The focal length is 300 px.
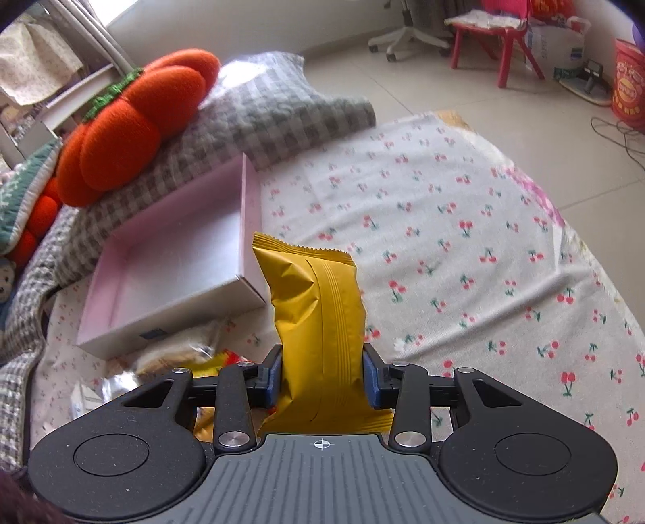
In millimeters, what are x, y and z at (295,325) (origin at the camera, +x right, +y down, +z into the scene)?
(-12, 20, 127)

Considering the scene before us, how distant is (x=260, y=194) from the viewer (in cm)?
34.9

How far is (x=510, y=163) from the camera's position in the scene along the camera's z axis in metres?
0.268

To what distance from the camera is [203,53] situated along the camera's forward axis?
372 millimetres

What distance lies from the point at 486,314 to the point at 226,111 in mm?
432

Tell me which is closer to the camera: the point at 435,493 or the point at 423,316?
the point at 435,493

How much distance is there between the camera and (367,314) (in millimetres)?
225

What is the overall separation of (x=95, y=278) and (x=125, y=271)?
56mm

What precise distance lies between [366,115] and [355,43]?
1.908 meters

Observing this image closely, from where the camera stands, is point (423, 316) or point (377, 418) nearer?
point (377, 418)

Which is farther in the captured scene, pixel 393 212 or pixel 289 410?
pixel 393 212

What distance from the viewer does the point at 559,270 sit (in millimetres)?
186

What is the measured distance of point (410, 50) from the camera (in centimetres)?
128.5

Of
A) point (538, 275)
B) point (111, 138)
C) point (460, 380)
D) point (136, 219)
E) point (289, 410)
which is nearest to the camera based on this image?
point (460, 380)

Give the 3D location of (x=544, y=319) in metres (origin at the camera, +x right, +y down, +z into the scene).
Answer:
(0.160, 0.029, 0.174)

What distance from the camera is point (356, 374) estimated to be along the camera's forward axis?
0.379ft

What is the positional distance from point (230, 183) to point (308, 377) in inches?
12.35

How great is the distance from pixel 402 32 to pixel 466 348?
1.785 m

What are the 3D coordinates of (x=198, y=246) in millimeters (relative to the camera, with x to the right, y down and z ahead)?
(-150, -40, 340)

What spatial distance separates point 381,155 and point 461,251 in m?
0.162

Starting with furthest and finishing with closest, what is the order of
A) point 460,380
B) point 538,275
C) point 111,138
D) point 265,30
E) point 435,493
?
point 265,30
point 111,138
point 538,275
point 460,380
point 435,493

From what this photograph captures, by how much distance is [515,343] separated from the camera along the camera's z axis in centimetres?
17.5

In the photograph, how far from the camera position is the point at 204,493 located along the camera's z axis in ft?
0.132
